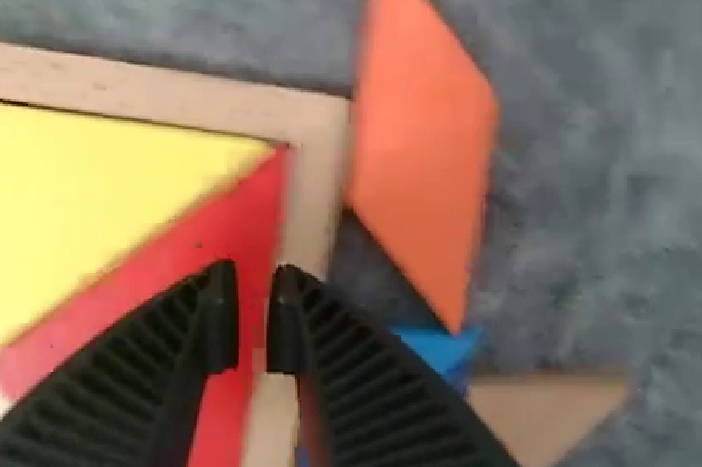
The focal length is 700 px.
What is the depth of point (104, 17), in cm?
13.5
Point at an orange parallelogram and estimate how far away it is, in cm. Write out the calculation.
Location: (421, 135)
Edges: (351, 134), (489, 153)
Span in pixels = √((489 − 351)² + (153 − 134)²) = 139 px
True span ≈ 2.7 cm
Depth = focal length × true span / span in pixels = 700 × 2.7 / 139 = 13.6 cm
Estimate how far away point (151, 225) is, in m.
0.132
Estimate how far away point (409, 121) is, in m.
0.136
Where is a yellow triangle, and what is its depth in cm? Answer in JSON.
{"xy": [14, 190], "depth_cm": 13.0}
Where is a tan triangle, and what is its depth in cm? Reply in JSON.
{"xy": [542, 405], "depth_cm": 14.1}
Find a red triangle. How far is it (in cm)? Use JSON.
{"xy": [233, 217], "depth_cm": 13.4}
